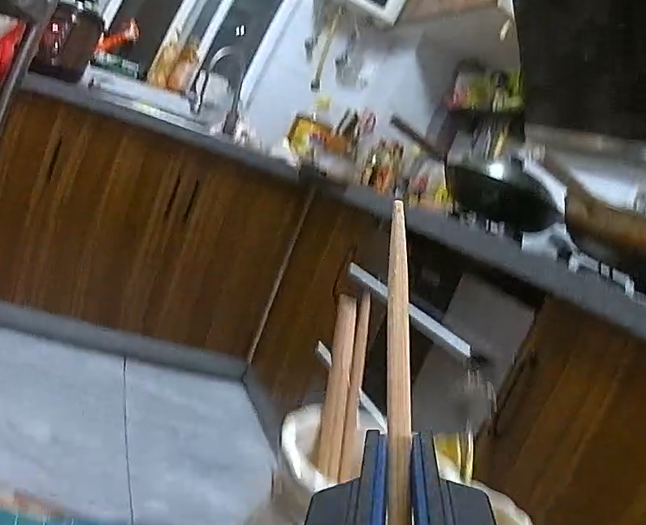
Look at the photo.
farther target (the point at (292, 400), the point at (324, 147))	the point at (324, 147)
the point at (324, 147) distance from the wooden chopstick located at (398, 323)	1.93 m
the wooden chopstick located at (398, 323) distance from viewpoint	0.15 m
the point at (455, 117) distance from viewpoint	1.92 m
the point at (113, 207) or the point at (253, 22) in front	the point at (113, 207)
